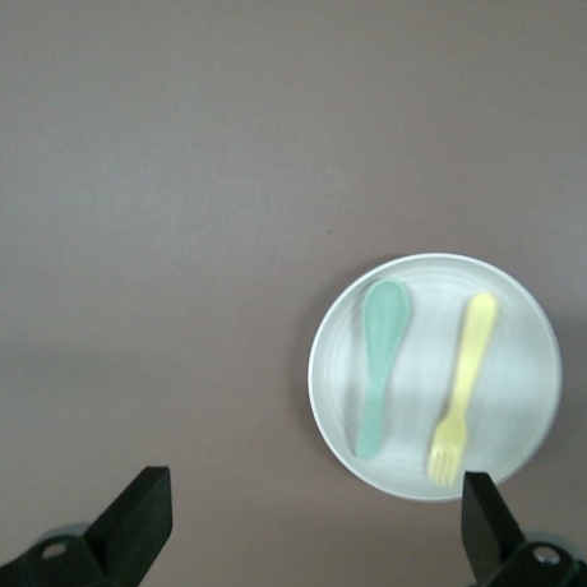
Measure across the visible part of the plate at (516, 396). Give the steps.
Actual size ≈ 20.6 cm
Edge pixels: (316, 422), (551, 329)
Size in the image = √((551 - 316)² + (422 - 329)²) = 253 px
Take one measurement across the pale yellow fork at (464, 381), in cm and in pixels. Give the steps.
Actual size ≈ 16.3 cm
Edge pixels: (439, 483), (486, 293)
Size in the image = √((486 - 439)² + (483 - 293)²) = 196 px
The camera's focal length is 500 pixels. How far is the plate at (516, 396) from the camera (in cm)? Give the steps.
Distance from the camera = focal length · actual size / size in the image = 500 · 20.6 / 253 = 40.7 cm
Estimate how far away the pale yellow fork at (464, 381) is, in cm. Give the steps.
Distance from the camera = focal length · actual size / size in the image = 500 · 16.3 / 196 = 41.6 cm
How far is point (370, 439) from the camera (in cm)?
41.2
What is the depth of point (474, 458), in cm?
41.7
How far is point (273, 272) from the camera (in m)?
0.41
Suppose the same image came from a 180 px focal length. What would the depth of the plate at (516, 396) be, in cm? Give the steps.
Distance from the camera = focal length · actual size / size in the image = 180 · 20.6 / 253 = 14.7 cm
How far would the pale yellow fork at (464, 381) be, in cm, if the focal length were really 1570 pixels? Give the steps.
Distance from the camera = focal length · actual size / size in the image = 1570 · 16.3 / 196 = 130.6 cm
